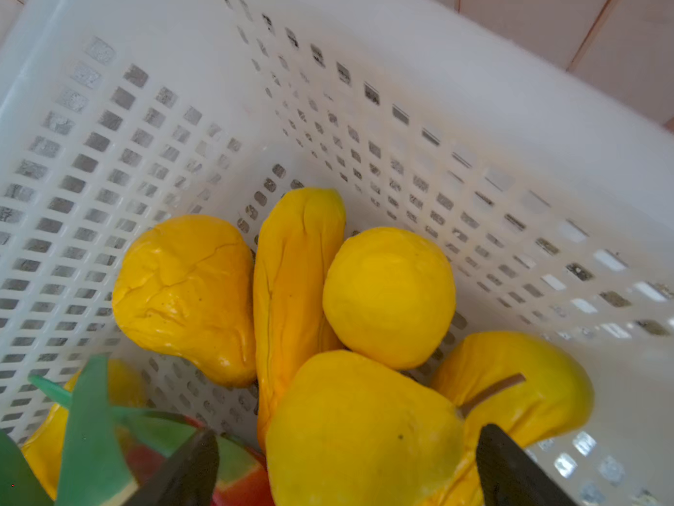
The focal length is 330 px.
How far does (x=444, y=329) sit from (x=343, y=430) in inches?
1.92

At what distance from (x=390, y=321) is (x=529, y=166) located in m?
0.064

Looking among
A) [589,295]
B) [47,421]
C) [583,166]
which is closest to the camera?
[583,166]

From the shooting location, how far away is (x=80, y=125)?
139 mm

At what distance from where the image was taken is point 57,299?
0.170 m

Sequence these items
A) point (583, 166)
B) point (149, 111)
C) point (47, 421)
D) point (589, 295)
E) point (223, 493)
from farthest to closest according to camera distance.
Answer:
point (47, 421), point (149, 111), point (223, 493), point (589, 295), point (583, 166)

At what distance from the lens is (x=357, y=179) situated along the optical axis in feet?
0.499

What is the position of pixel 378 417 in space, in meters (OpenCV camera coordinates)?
(0.013, 0.047, 0.097)

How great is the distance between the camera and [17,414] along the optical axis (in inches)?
7.39

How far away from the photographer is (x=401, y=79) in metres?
0.080

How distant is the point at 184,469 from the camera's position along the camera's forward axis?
0.076 meters

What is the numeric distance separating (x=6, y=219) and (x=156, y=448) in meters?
0.110

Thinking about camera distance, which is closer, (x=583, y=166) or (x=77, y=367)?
(x=583, y=166)

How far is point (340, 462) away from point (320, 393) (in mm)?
19

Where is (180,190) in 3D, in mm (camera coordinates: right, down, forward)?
(-86, -32, 182)

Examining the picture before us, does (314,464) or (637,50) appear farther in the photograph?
(637,50)

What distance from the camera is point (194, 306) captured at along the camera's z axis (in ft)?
0.456

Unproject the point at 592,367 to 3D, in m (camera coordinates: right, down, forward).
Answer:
(0.088, 0.037, 0.108)

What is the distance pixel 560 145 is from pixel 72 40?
163 mm

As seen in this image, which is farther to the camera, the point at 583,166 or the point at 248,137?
the point at 248,137

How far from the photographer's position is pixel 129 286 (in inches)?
5.52

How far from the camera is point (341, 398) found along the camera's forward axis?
10.1 cm

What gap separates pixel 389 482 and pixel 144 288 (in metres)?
0.116
